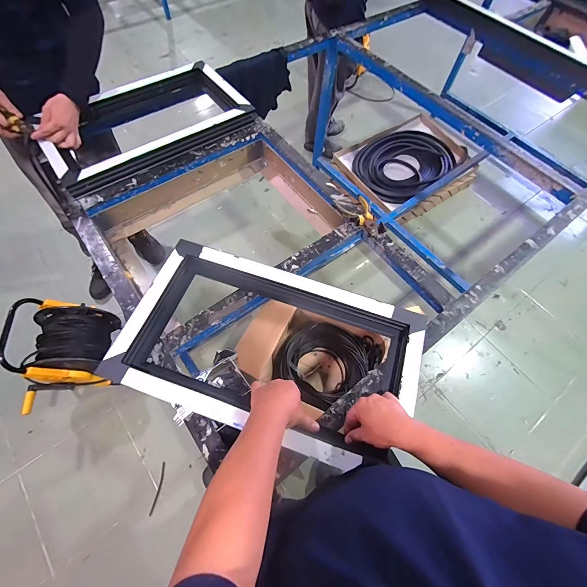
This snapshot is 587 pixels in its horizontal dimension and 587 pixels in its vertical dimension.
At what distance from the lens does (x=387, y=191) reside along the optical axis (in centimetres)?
185.5

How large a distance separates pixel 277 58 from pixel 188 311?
119.5 cm

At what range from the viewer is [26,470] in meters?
1.256

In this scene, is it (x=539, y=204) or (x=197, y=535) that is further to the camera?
(x=539, y=204)

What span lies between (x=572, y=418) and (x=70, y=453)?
225.0 cm

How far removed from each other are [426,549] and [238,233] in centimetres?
173.3

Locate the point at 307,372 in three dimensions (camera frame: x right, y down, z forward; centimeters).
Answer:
(6.8, 37.7, 147.2)

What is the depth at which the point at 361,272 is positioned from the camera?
1666mm

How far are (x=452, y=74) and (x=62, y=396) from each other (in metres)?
2.979

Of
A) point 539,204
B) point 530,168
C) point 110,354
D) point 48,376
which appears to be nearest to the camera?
point 110,354

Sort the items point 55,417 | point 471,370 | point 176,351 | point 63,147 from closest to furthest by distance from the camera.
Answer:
point 176,351
point 63,147
point 55,417
point 471,370

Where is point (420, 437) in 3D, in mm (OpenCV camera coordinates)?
(191, 217, 460)

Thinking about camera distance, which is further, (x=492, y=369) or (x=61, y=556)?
(x=492, y=369)

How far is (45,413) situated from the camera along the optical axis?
52.71 inches

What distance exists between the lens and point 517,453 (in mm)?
1366

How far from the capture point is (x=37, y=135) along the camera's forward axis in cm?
85.0

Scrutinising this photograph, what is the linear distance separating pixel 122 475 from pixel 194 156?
1.267 metres

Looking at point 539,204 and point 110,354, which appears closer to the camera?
point 110,354

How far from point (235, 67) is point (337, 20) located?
55.5 centimetres

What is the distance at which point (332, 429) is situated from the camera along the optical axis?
1.981ft

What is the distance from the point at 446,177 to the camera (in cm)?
191.6

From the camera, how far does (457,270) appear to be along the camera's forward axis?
1.907 meters

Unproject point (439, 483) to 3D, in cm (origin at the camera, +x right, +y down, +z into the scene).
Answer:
(17.4, 22.7, 36.6)
